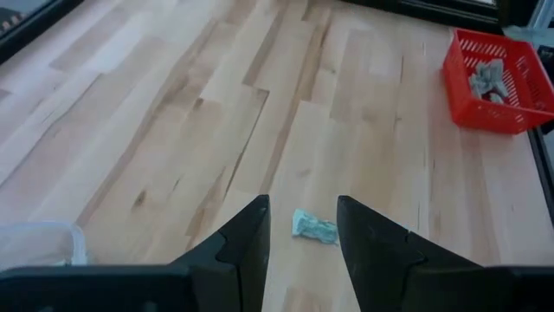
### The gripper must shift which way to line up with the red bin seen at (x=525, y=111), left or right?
Right.

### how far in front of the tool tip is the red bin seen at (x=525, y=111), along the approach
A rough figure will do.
240 millimetres.

